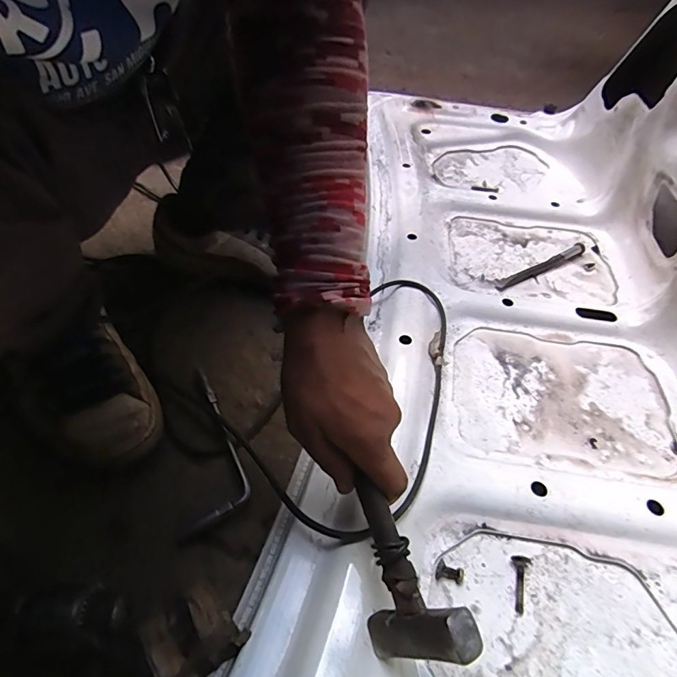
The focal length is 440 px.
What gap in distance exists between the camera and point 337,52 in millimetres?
261

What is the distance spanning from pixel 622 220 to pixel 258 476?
25.38 inches

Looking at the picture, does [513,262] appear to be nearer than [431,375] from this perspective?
No

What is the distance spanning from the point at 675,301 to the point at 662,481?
0.220 metres

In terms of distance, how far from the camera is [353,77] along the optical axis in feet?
0.891

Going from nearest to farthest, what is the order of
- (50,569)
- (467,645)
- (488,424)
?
(467,645) → (50,569) → (488,424)

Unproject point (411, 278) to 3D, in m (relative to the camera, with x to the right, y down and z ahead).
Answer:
(0.095, -0.078, 0.574)

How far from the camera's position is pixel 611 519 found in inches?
15.14

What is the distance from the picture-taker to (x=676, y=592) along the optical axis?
357mm

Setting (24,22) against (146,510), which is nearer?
(24,22)

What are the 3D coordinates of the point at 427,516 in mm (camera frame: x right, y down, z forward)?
(76, 153, 381)

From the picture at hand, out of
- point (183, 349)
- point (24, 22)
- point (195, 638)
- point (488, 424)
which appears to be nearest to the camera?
point (24, 22)

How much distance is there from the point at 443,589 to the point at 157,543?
0.240 metres

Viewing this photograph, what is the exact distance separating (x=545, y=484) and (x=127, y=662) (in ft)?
1.162

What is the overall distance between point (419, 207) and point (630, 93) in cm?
33.7

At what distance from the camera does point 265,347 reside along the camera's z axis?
529 mm

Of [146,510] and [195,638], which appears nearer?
[195,638]

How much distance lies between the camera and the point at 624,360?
0.532m

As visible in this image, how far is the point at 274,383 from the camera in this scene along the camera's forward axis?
0.492 metres

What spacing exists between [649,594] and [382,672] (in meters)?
0.230

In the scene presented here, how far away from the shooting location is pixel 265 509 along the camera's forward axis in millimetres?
400

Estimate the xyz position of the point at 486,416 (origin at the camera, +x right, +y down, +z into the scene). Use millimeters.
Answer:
(157, 83, 472)

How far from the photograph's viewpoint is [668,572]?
366 mm
